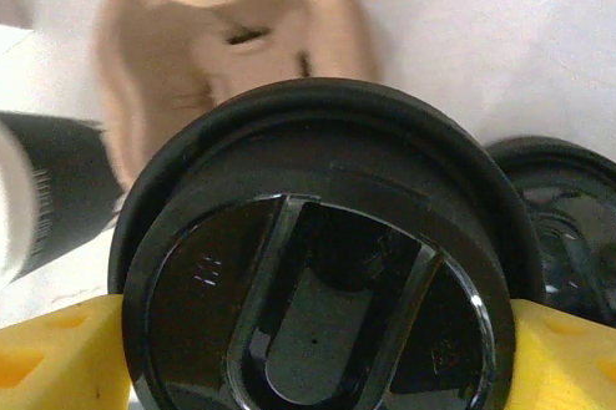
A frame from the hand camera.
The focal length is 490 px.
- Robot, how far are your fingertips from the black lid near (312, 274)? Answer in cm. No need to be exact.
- 2 cm
